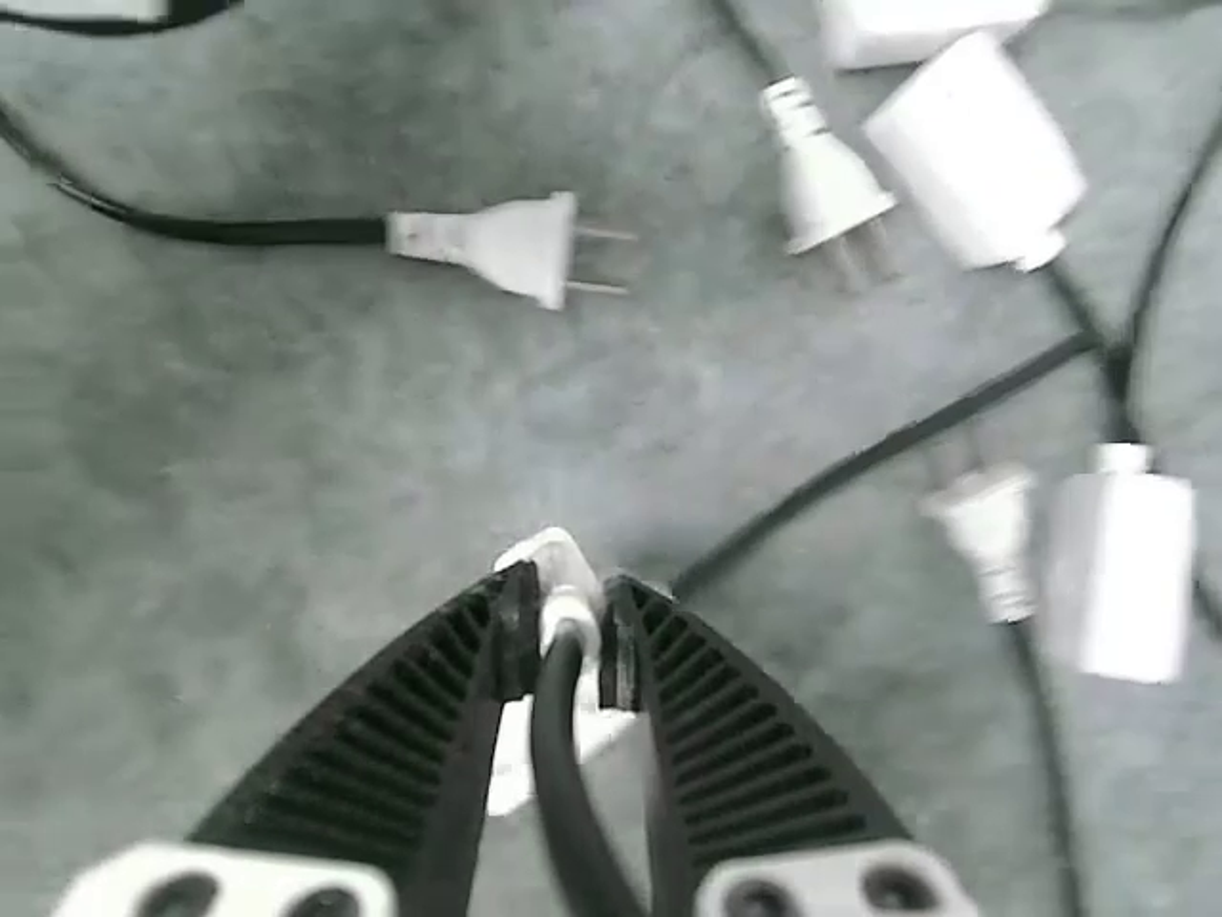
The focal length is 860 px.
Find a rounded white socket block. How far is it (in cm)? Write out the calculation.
Pixel: (974, 144)
Opposite edges: (917, 70), (1053, 258)
Size in pixels = √((1053 - 917)² + (258 - 70)²) = 232 px
True size ≈ 6.0 cm
Depth = focal length · true size / size in pixels = 860 · 6.0 / 232 = 22.2 cm
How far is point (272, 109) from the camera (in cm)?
18.8
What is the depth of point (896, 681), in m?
0.220
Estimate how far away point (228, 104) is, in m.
0.185
